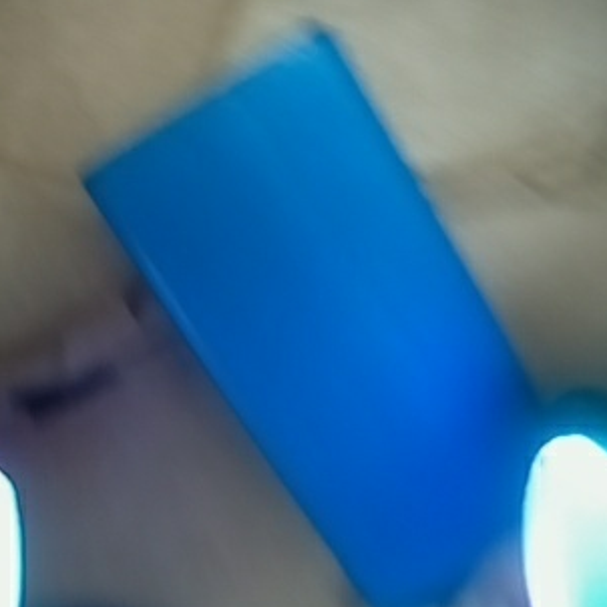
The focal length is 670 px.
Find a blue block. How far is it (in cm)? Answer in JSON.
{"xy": [278, 226], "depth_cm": 7.0}
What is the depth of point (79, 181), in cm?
8.8
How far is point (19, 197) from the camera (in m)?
0.088
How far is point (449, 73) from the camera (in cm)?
8.9
